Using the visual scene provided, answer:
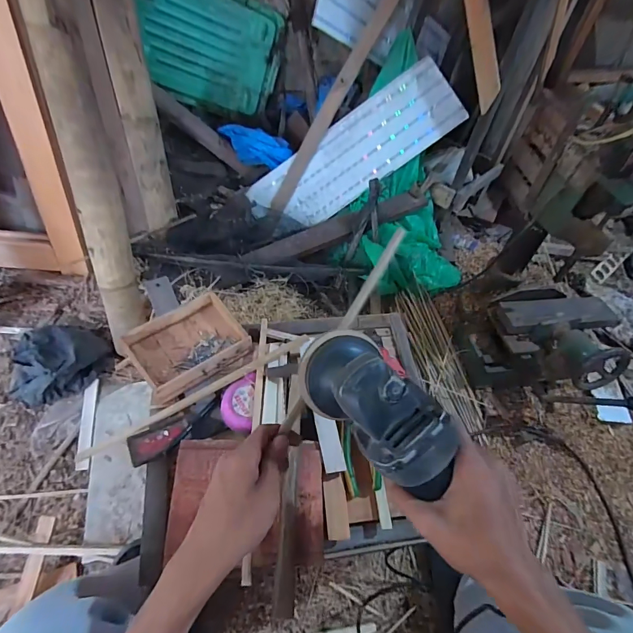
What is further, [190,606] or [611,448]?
[611,448]

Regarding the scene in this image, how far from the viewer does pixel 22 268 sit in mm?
1105

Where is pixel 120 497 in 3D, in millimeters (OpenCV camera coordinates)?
(-402, 372, 781)

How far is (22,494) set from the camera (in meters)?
0.77

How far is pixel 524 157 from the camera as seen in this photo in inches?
52.45

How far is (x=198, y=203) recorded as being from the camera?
1252 mm

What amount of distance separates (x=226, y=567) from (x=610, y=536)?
93.4 cm

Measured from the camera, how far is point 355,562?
757mm

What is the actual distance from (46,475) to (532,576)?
0.91 meters

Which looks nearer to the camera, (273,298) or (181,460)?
(181,460)

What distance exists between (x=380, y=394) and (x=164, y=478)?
0.34m

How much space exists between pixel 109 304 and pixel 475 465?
0.86 metres

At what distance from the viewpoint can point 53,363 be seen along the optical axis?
0.83 metres

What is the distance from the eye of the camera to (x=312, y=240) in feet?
3.51

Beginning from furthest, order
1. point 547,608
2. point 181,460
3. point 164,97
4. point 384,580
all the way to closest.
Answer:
point 164,97 → point 384,580 → point 181,460 → point 547,608

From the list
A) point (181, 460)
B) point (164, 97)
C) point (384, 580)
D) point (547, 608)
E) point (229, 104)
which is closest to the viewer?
point (547, 608)

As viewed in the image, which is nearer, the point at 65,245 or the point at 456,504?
the point at 456,504

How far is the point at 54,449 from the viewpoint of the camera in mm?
822

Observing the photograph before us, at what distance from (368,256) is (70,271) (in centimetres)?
86.0

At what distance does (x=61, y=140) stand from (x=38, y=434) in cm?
62.0

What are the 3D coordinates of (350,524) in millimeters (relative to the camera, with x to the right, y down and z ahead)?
(43, 265, 485)

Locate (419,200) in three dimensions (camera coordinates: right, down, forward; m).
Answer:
(0.307, -0.345, 1.136)

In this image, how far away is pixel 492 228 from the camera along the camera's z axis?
53.57 inches
